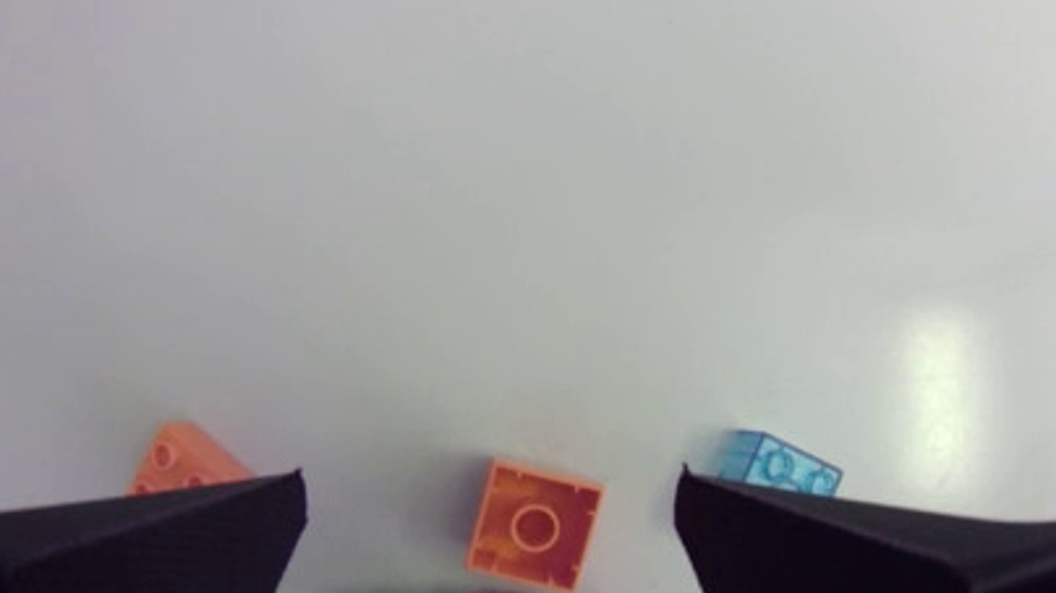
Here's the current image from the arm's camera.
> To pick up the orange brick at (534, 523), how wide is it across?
1.3 in.
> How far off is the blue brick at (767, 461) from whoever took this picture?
6.0 in.
